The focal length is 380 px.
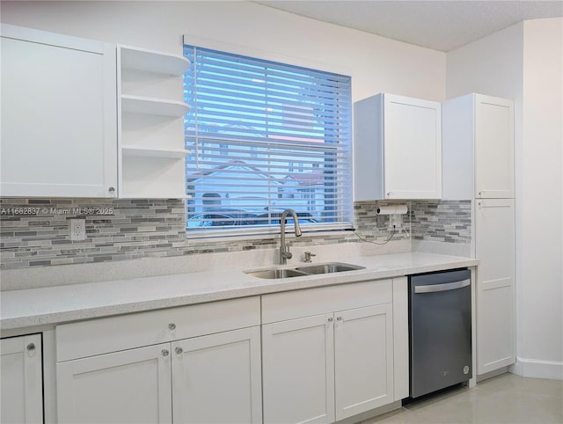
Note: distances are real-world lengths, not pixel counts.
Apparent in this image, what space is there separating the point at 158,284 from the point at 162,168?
682 millimetres

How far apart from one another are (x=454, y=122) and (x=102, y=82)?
2407 millimetres

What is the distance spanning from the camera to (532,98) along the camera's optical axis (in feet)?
9.31

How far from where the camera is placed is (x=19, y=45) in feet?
5.53

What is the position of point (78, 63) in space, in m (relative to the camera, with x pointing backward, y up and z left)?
(-1.79, 0.70, 0.96)

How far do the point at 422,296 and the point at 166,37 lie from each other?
2268 millimetres

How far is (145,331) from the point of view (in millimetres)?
1667

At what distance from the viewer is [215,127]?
249 cm

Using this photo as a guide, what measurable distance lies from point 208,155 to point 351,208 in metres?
1.21

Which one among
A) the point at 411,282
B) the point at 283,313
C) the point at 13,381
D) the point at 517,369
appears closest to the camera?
the point at 13,381

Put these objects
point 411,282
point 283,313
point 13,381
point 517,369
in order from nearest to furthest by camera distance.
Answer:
point 13,381, point 283,313, point 411,282, point 517,369

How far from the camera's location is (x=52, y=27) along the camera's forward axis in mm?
1999

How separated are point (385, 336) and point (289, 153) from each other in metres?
1.40

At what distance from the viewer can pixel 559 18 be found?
278cm

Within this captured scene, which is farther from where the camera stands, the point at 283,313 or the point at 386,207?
the point at 386,207

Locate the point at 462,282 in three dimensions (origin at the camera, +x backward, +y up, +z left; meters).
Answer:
(-2.62, -0.49, -1.25)

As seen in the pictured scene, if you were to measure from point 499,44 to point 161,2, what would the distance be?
2.55 m

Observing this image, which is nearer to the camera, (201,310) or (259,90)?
(201,310)

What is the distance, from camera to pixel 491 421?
2.28 m

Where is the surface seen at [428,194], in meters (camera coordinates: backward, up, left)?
(-2.92, 0.13, -1.13)

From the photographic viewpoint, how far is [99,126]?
183cm

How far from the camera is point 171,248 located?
230 cm

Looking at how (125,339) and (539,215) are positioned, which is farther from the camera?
(539,215)
